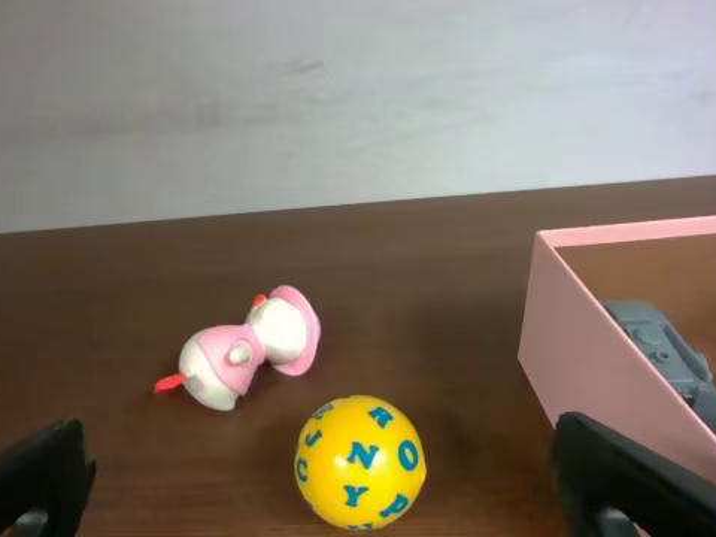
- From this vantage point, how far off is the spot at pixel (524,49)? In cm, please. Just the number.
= 54.7
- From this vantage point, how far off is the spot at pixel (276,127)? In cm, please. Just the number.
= 57.5
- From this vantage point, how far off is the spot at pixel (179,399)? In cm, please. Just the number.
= 33.7
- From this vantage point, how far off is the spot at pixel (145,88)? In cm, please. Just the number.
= 54.9
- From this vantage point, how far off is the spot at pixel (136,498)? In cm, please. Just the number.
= 26.8
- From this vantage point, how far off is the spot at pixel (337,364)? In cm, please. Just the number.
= 36.1
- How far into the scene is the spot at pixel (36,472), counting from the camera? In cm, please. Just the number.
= 7.5
